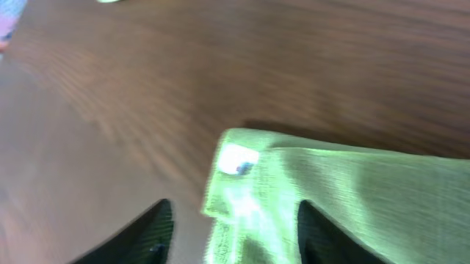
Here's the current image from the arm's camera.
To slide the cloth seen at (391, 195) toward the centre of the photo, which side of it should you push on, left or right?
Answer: Right
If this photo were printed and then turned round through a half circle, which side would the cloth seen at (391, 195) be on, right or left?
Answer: Left
